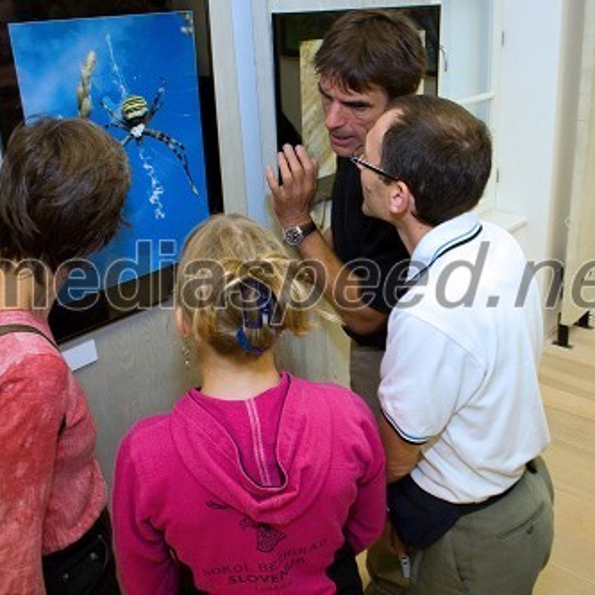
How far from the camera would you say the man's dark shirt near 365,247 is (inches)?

Around 99.2 in.

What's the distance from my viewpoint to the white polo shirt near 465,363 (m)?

The camera is 2.025 m from the white polo shirt near 465,363.

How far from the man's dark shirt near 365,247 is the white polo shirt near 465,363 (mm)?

Just about 584 mm.

